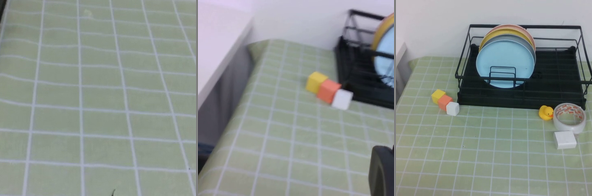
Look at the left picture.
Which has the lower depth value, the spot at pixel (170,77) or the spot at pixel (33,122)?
The spot at pixel (33,122) is closer.

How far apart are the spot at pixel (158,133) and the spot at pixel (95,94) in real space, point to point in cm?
8.6 cm or so.

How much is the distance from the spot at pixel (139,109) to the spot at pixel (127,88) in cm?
Around 3.7 cm.

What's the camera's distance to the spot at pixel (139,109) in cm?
48.9 cm or so.

